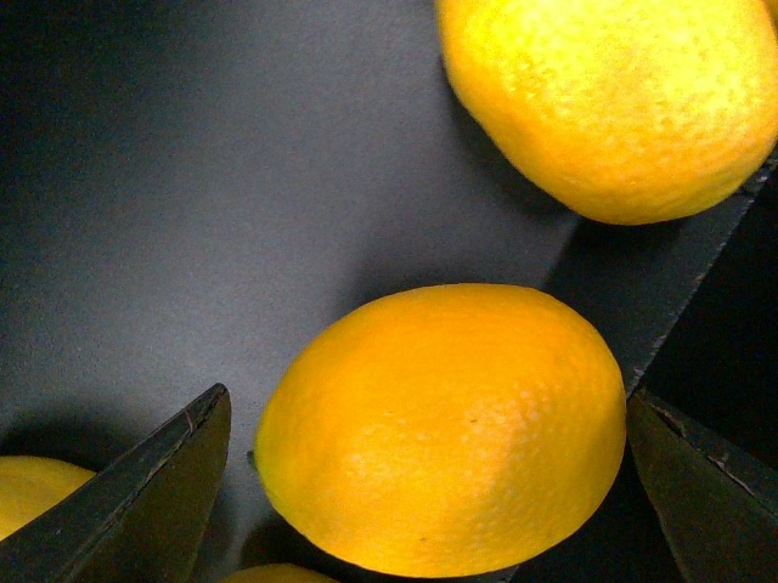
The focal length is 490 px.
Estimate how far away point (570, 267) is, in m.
0.137
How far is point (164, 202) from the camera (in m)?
0.144
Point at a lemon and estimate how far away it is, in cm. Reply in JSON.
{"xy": [445, 426], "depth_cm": 8.7}
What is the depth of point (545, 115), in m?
0.093
